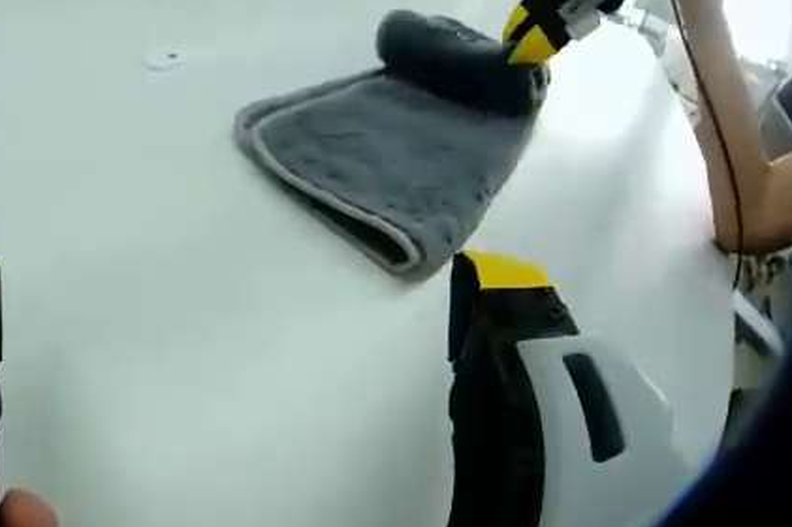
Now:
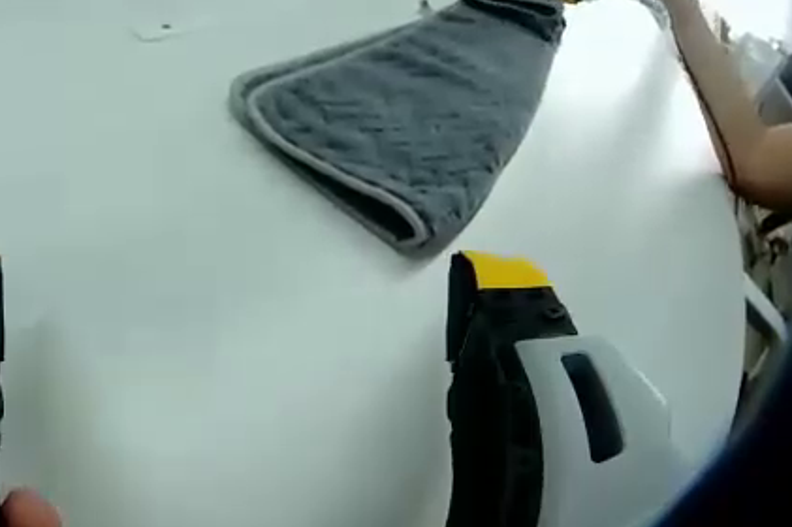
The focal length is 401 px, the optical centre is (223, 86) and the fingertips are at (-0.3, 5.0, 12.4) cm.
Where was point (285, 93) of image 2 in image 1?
[287, 124]
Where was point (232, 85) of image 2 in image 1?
[236, 116]
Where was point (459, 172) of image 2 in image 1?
[452, 201]
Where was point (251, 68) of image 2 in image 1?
[255, 100]
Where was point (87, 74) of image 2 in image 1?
[96, 98]
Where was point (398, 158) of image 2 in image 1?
[394, 188]
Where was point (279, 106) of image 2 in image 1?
[281, 137]
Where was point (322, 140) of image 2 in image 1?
[322, 170]
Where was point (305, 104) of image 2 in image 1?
[307, 135]
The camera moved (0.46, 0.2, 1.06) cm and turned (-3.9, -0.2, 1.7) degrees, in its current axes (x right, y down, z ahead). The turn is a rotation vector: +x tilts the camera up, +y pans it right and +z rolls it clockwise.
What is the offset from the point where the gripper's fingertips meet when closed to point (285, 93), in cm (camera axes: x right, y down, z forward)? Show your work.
Same point in image 1: (287, 124)
Lens distortion: small
Without the rotation = (287, 124) rotated by (3.9, 0.2, -1.7) degrees = (289, 95)
Shift in x = 289 - 285 = 4 px, too small to triangulate
Depth ~ 26.2 cm
Right of the camera = (x - centre x) * depth / focal length = (285 - 223) * 26.2 / 401 = 4.1 cm
Down from the camera = (y - centre y) * depth / focal length = (93 - 86) * 26.2 / 401 = 0.5 cm
From the fingertips = (right, down, depth) - fingertips = (4.1, 0.5, 26.2) - (-0.3, 5.0, 12.4) = (4.4, -4.5, 13.8) cm
Would the fingertips close on that exact spot? no
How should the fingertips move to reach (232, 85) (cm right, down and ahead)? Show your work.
Same point in image 1: (236, 116)
Lens distortion: small
Without the rotation = (236, 116) rotated by (3.9, 0.2, -1.7) degrees = (238, 88)
Shift in x = 238 - 232 = 6 px, too small to triangulate
Depth ~ 27.7 cm
Right of the camera = (x - centre x) * depth / focal length = (232 - 223) * 27.7 / 401 = 0.6 cm
Down from the camera = (y - centre y) * depth / focal length = (85 - 86) * 27.7 / 401 = -0.1 cm
From the fingertips = (right, down, depth) - fingertips = (0.6, -0.1, 27.7) - (-0.3, 5.0, 12.4) = (0.9, -5.1, 15.3) cm
Would the fingertips close on that exact spot? no
